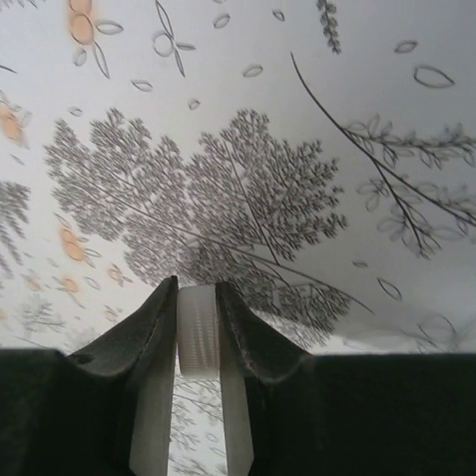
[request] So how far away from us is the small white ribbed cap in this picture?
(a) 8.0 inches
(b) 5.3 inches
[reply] b
